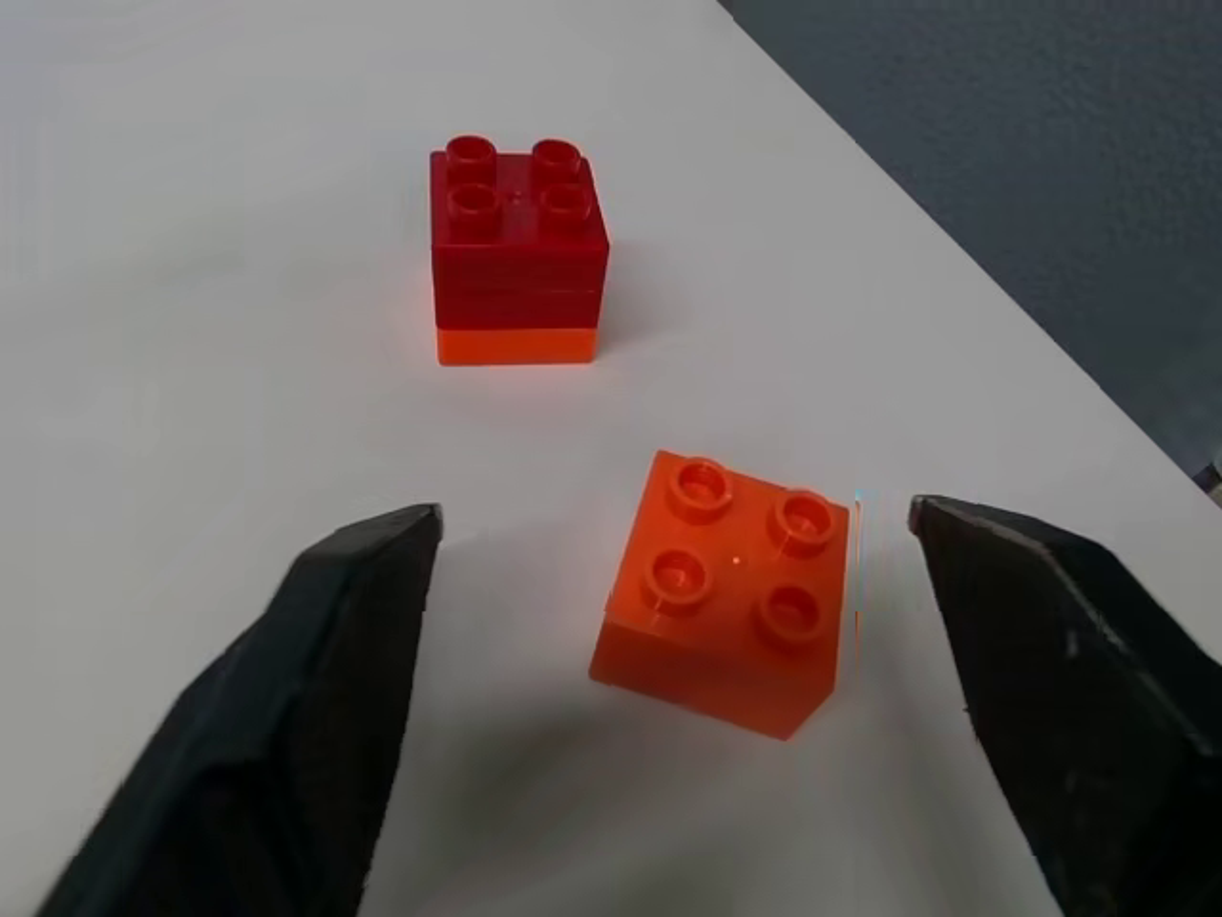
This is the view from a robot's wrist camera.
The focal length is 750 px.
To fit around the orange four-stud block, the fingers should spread 1.2 in.
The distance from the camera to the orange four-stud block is 4.1 in.
